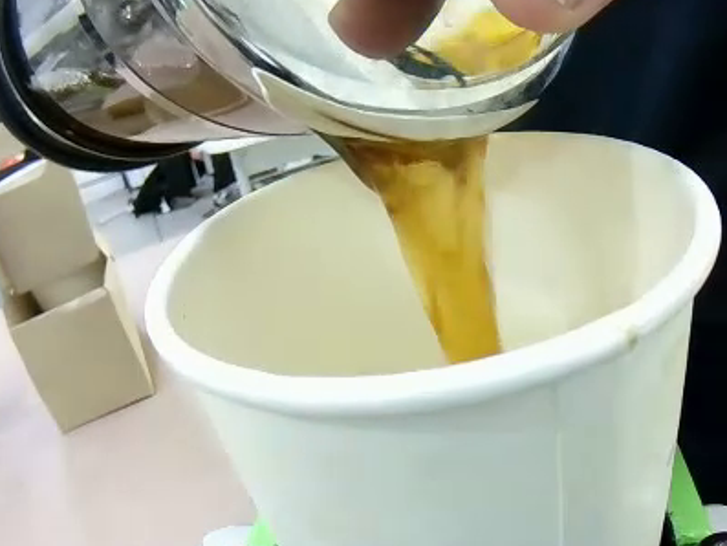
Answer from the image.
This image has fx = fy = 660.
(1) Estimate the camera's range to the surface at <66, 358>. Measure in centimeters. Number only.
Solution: 45.0
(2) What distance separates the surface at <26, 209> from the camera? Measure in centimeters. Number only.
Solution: 48.4
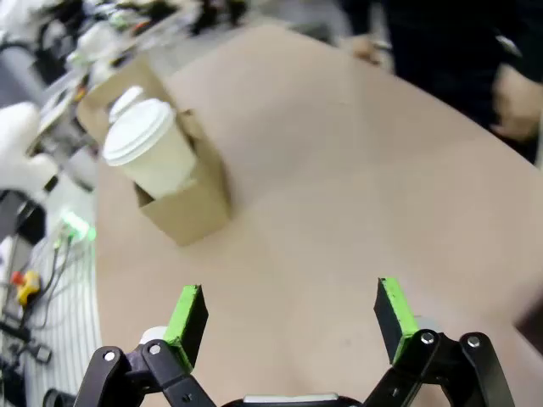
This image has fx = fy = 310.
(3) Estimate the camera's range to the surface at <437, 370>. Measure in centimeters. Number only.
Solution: 8.3
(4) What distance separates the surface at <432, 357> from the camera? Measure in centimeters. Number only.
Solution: 8.2
